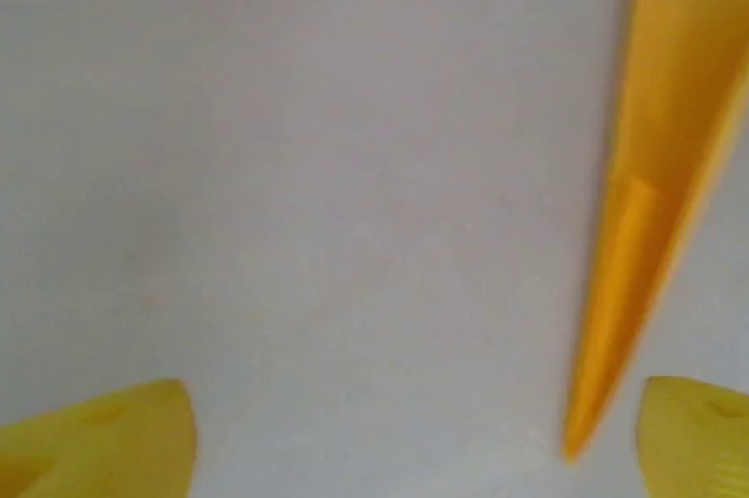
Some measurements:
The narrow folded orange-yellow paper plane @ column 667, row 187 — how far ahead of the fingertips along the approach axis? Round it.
14 cm or so.
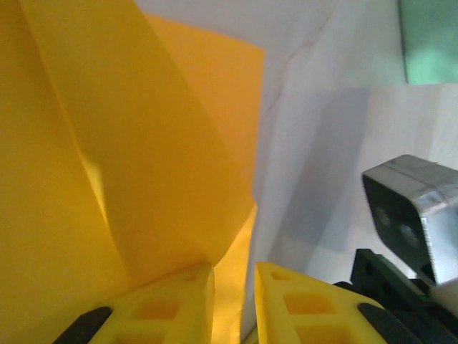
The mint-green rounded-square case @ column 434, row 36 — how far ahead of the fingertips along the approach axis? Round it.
23 cm or so.
